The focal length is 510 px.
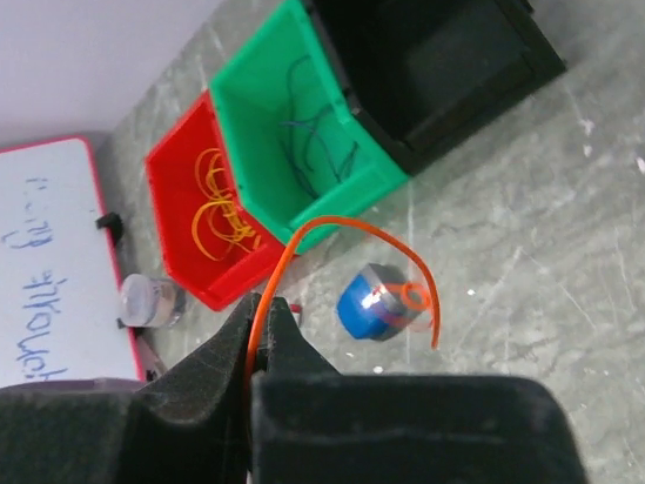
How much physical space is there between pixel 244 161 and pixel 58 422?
0.420 metres

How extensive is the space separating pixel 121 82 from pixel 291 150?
34.7 cm

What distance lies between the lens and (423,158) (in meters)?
0.375

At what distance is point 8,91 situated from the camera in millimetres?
657

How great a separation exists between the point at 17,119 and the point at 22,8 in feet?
0.642

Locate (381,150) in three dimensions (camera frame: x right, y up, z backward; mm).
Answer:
(42, 66, -376)

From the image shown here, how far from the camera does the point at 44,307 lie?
608 millimetres

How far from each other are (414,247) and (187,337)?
306mm

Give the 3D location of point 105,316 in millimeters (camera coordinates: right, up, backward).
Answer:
(-271, -93, -615)

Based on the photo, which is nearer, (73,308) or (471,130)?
(471,130)

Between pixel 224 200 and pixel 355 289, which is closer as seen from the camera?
pixel 355 289

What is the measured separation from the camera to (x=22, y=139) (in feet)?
2.439

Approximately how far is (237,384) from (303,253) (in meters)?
0.396

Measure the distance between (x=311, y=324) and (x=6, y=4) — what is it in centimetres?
50.0

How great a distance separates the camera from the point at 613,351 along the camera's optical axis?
311 millimetres

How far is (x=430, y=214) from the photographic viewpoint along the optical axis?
1.315 feet

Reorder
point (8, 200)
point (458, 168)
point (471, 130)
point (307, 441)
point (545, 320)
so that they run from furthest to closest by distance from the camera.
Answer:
point (8, 200), point (458, 168), point (471, 130), point (545, 320), point (307, 441)

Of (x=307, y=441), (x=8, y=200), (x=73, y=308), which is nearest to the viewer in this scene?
(x=307, y=441)

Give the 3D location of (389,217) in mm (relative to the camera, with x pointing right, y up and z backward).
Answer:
(54, 20, -425)

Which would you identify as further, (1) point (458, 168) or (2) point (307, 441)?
(1) point (458, 168)

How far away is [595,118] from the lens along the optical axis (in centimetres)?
33.6

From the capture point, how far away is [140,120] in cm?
72.1

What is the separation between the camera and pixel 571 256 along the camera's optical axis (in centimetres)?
33.3
